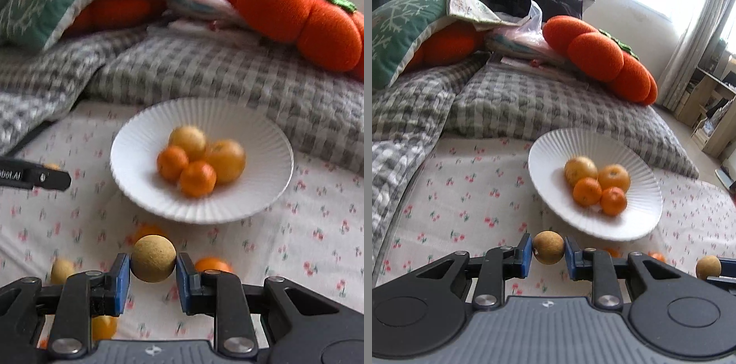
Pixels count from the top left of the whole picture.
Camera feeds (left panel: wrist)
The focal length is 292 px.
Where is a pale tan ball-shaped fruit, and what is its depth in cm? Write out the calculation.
Pixel: (153, 258)
Endpoints: (149, 282), (155, 235)
Size in the image = √((155 - 149)² + (282 - 235)²) = 47 px
Actual size ≈ 2.3 cm
Depth = focal length · actual size / size in the image = 292 · 2.3 / 47 = 14.3 cm
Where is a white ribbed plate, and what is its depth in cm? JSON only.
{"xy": [256, 131], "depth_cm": 35.4}
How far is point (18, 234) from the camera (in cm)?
32.0
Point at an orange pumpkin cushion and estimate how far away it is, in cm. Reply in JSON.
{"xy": [307, 17], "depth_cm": 35.1}
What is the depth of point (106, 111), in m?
0.47
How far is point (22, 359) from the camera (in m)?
0.05
